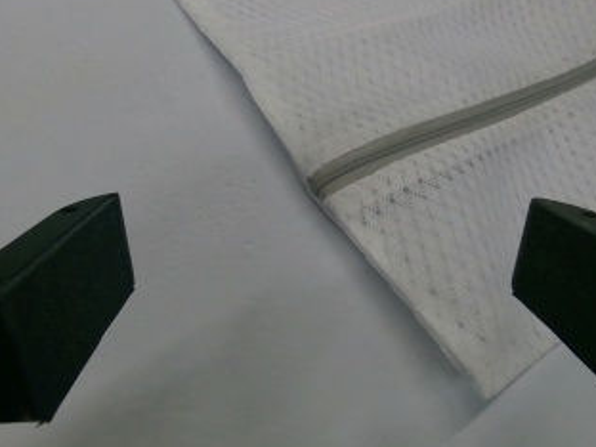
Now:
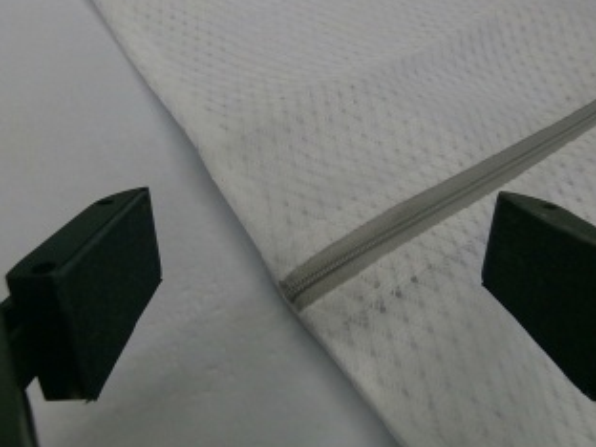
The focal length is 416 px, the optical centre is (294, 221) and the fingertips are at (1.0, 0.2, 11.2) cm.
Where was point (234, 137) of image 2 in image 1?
[273, 70]
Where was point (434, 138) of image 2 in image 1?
[443, 81]
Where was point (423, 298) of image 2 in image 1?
[426, 193]
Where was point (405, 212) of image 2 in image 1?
[415, 132]
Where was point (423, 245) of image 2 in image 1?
[428, 157]
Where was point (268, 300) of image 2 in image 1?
[296, 197]
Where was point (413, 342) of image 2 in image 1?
[416, 224]
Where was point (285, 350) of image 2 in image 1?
[308, 235]
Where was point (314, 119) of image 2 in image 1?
[341, 60]
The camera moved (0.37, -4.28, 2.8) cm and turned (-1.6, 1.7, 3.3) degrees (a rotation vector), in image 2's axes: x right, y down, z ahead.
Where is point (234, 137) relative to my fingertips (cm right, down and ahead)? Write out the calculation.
Match in image 1: (273, 70)
Lens distortion: small
With the camera's turn undone = (273, 70) rotated by (1.6, -1.7, -3.3) degrees = (251, 58)
Parallax in y = 58 - 137 = -79 px
Pixels from centre = 58 - 221 = -163 px
Depth = (focal length · move down - pixels from centre · move ahead) / parallax = (416 · (-4.28) - (-163) · 2.8) / (-79) = (-1780.48 - (-456.4)) / (-79) = -1324.08 / (-79) = 16.8 cm
Right of the camera = (x - centre x) · depth / focal length = (234 - 294) · 16.8 / 416 = -2.4 cm
Down from the camera = (y - centre y) · depth / focal length = (137 - 221) · 16.8 / 416 = -3.4 cm
From the fingertips = (right, down, depth) - fingertips = (-2.4, -3.4, 16.8) - (1.0, 0.2, 11.2) = (-3.4, -3.6, 5.6) cm
Would the fingertips close on that exact spot? no
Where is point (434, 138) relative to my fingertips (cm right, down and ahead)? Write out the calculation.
Match in image 1: (443, 81)
Lens distortion: small
With the camera's turn undone = (443, 81) rotated by (1.6, -1.7, -3.3) degrees = (422, 61)
Parallax in y = 61 - 138 = -77 px
Pixels from centre = 61 - 221 = -160 px
Depth = (focal length · move down - pixels from centre · move ahead) / parallax = (416 · (-4.28) - (-160) · 2.8) / (-77) = (-1780.48 - (-448)) / (-77) = -1332.48 / (-77) = 17.3 cm
Right of the camera = (x - centre x) · depth / focal length = (434 - 294) · 17.3 / 416 = 5.8 cm
Down from the camera = (y - centre y) · depth / focal length = (138 - 221) · 17.3 / 416 = -3.5 cm
From the fingertips = (right, down, depth) - fingertips = (5.8, -3.5, 17.3) - (1.0, 0.2, 11.2) = (4.8, -3.7, 6.1) cm
Would the fingertips close on that exact spot? no
